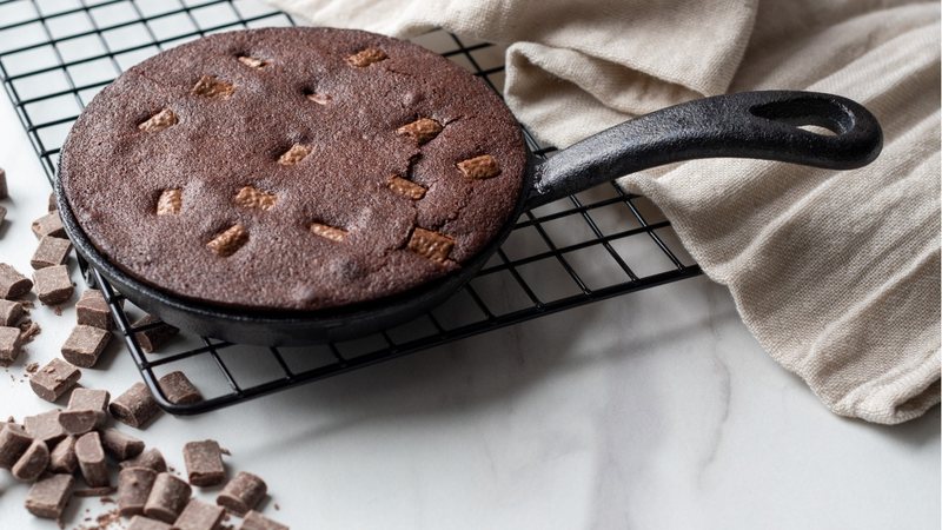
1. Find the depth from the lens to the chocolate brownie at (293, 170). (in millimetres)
588 mm
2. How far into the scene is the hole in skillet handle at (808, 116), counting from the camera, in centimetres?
59.3 cm
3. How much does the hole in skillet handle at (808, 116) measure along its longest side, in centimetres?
3.6 cm
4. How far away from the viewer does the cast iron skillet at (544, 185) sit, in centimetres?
59.2 cm
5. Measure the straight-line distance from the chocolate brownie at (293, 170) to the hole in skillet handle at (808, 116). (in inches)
7.1 in
